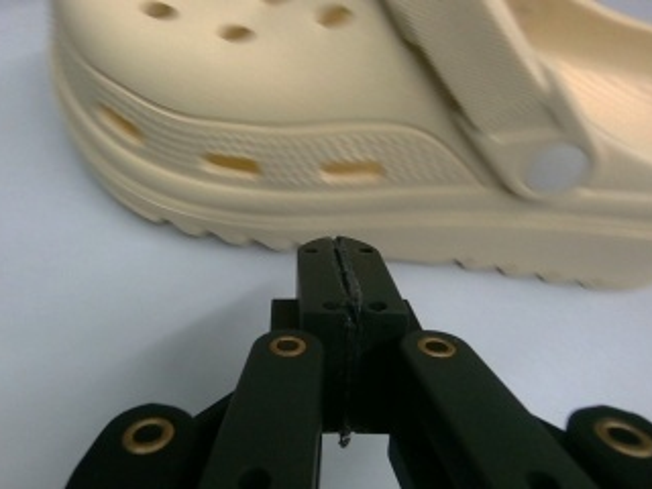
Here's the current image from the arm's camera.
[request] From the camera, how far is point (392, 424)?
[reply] 7.8cm
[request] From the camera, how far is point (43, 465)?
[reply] 12.5cm
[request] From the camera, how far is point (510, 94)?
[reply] 11.5cm
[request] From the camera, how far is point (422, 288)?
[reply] 17.0cm
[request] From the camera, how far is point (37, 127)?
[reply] 18.0cm
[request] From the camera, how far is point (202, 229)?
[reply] 15.7cm
